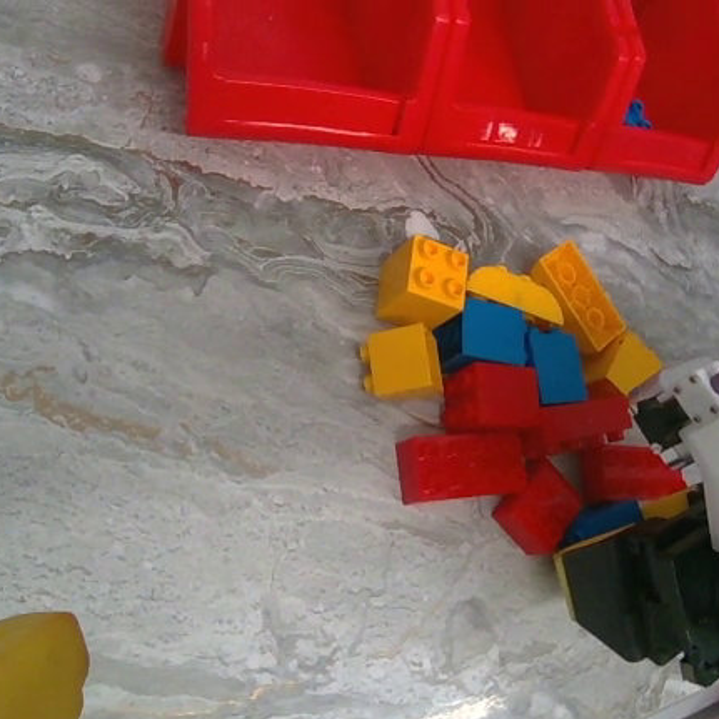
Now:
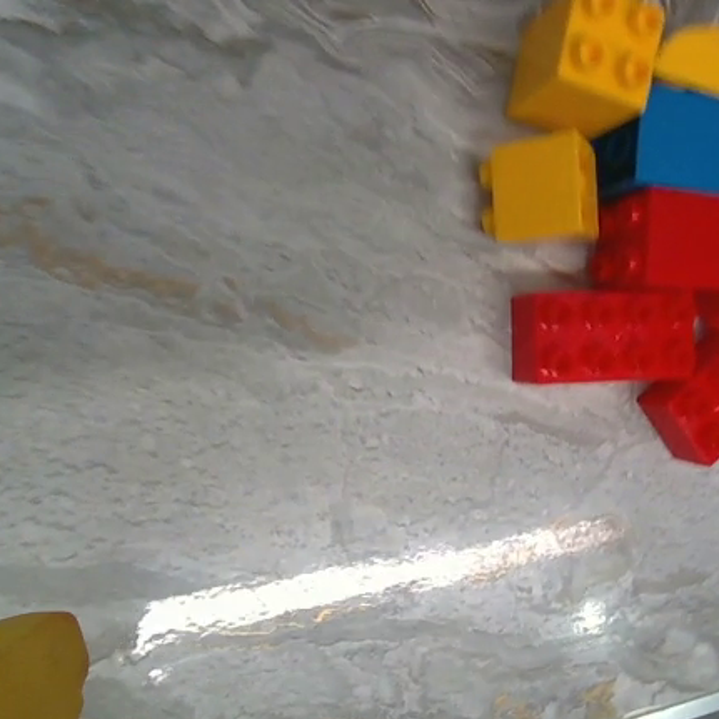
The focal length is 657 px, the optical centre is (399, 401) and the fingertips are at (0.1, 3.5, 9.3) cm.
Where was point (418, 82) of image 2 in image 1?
[315, 294]
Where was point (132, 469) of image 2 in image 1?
[104, 571]
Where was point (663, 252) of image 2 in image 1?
[488, 402]
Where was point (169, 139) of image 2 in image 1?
[144, 328]
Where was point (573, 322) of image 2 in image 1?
[440, 455]
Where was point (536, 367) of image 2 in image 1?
[419, 488]
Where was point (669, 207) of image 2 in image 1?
[488, 373]
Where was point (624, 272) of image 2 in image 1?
[464, 417]
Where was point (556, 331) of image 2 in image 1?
[430, 461]
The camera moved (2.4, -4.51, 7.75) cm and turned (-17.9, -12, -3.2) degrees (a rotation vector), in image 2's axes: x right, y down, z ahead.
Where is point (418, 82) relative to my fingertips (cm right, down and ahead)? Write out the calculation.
In image 1: (315, 294)
Lens distortion: small
Corrected for the turn = (315, 294) rotated by (17.9, 12, 3.2) degrees = (466, 63)
Disparity in x = 466 - 418 = 48 px
Pixels from centre = 466 - 399 = 67 px
Depth = (focal length * move right - pixels from centre * move ahead) / disparity = (657 * 2.4 - 67 * 7.75) / 48 = (1576.8 - 519.25) / 48 = 1057.55 / 48 = 22.0 cm
Right of the camera = (x - centre x) * depth / focal length = (418 - 399) * 22.0 / 657 = 0.6 cm
Down from the camera = (y - centre y) * depth / focal length = (82 - 401) * 22.0 / 657 = -10.7 cm
Offset = (right, down, depth) - fingertips = (0.6, -10.7, 22.0) - (0.1, 3.5, 9.3) = (0.5, -14.2, 12.7) cm
Would closing now pinch that exact spot? no
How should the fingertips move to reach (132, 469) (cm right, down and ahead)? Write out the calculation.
In image 1: (104, 571)
Lens distortion: small
Corrected for the turn = (104, 571) rotated by (17.9, 12, 3.2) degrees = (261, 346)
Disparity in x = 261 - 132 = 129 px
Pixels from centre = 261 - 399 = -138 px
Depth = (focal length * move right - pixels from centre * move ahead) / disparity = (657 * 2.4 - (-138) * 7.75) / 129 = (1576.8 - (-1069.5)) / 129 = 2646.3 / 129 = 20.5 cm
Right of the camera = (x - centre x) * depth / focal length = (132 - 399) * 20.5 / 657 = -8.3 cm
Down from the camera = (y - centre y) * depth / focal length = (469 - 401) * 20.5 / 657 = 2.1 cm
Offset = (right, down, depth) - fingertips = (-8.3, 2.1, 20.5) - (0.1, 3.5, 9.3) = (-8.4, -1.4, 11.2) cm
Would closing now pinch that exact spot? no
